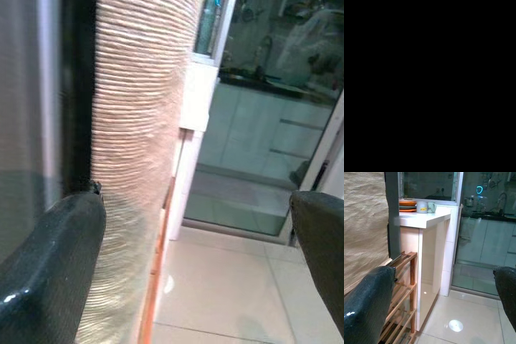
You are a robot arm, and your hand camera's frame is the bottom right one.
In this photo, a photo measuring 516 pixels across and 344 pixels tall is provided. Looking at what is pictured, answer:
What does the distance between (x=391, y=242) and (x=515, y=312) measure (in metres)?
0.487

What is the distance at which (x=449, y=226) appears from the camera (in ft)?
3.559

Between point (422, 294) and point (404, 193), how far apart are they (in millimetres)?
829

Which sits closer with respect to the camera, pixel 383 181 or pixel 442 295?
pixel 383 181

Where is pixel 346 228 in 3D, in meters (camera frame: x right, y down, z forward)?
(-0.190, -0.066, 0.325)

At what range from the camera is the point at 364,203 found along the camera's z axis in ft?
1.191

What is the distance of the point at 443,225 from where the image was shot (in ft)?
3.199

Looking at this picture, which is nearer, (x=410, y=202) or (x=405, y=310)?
(x=405, y=310)

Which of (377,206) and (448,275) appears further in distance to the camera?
(448,275)

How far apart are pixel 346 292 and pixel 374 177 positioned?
1.006 ft

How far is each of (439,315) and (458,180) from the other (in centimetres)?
99.3

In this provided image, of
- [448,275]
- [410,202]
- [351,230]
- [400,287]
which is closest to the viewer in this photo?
[351,230]

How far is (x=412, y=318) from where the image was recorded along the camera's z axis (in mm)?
836

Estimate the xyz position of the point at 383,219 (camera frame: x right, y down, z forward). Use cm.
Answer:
(-14.3, -12.1, 44.6)

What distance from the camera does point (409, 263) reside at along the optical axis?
2.307 ft

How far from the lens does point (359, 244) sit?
1.219 ft

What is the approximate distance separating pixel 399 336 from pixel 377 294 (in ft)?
2.517

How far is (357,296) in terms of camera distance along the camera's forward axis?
0.062 m

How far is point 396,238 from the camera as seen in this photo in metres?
0.555

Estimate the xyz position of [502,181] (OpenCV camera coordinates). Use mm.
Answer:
(526, -555, 1009)

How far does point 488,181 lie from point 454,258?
2.106 ft

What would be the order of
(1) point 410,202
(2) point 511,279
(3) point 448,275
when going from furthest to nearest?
(3) point 448,275, (1) point 410,202, (2) point 511,279

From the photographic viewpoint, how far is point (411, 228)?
688 mm
